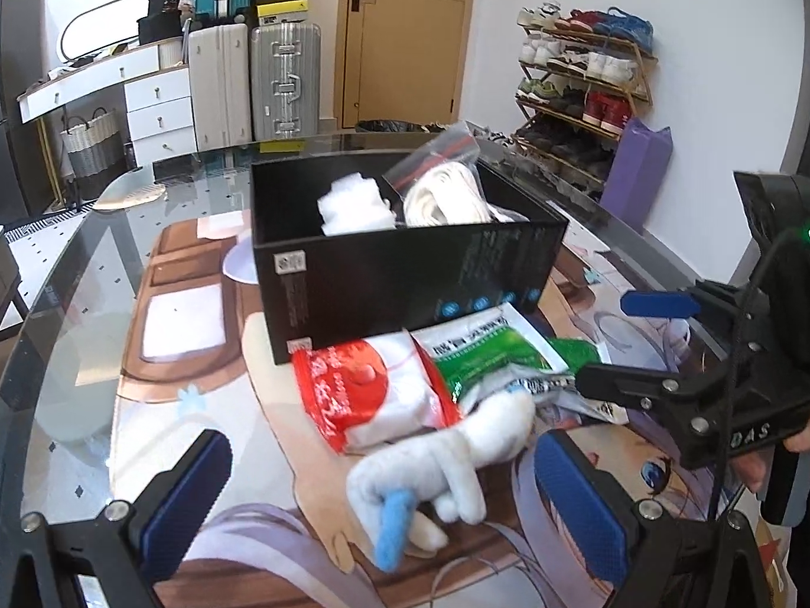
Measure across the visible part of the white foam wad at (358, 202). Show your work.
True size: about 4.1 cm
Edge pixels: (318, 207), (384, 199)
Apparent size = sqrt((384 - 318)^2 + (207 - 199)^2) = 66 px
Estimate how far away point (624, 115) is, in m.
1.046
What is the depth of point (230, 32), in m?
1.163
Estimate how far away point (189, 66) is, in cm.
120.3
